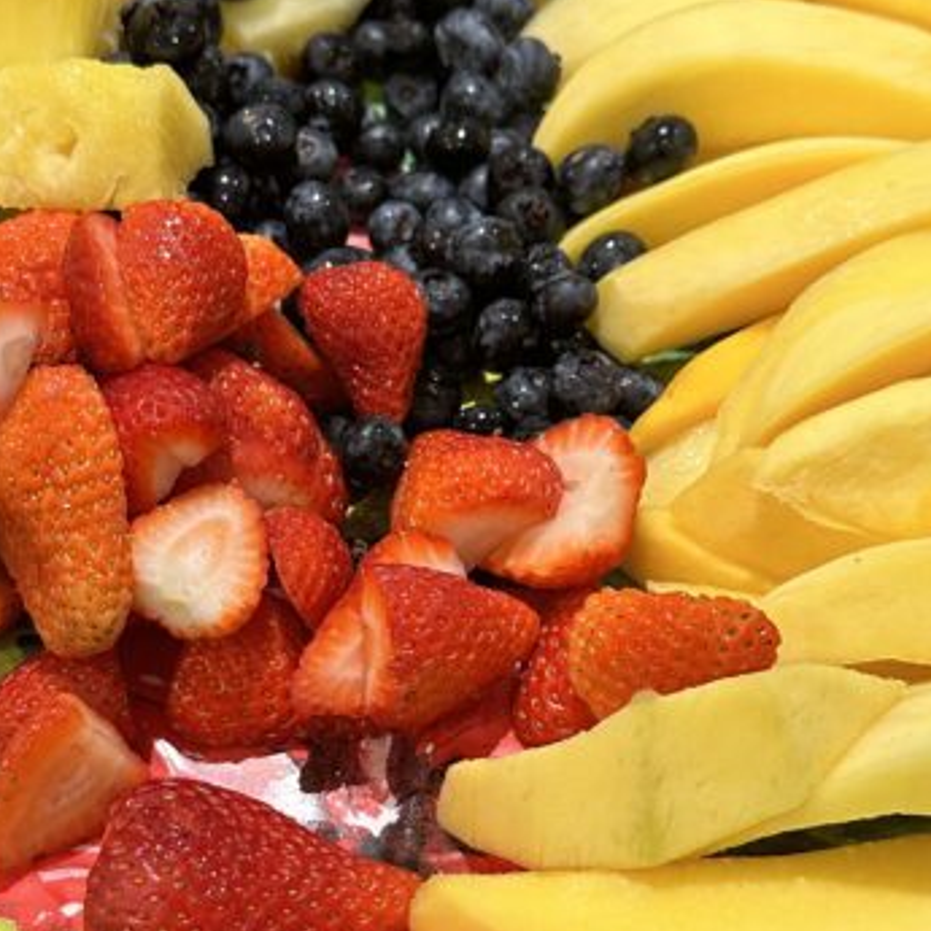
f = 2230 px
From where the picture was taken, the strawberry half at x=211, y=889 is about 33.1 centimeters away.
